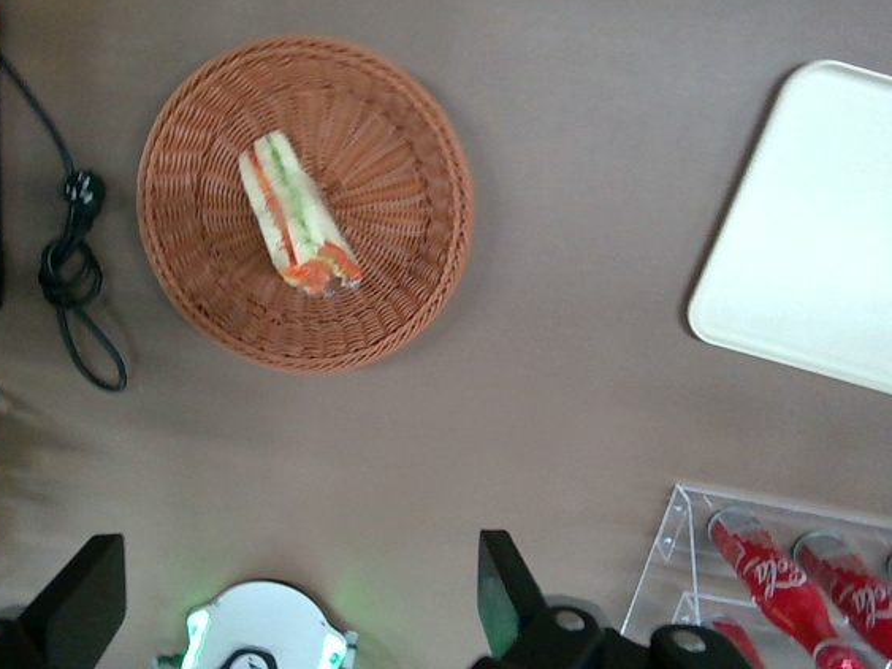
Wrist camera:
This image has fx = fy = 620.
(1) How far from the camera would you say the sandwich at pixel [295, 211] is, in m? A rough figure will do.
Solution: Around 0.49 m.
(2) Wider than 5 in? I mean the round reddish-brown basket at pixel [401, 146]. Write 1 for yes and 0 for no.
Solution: 1
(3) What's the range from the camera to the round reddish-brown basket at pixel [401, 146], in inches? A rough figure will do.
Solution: Around 22 in.
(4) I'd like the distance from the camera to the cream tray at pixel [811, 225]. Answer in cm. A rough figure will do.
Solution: Around 56 cm.
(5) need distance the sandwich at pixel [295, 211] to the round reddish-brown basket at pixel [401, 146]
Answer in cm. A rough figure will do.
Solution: Around 13 cm.
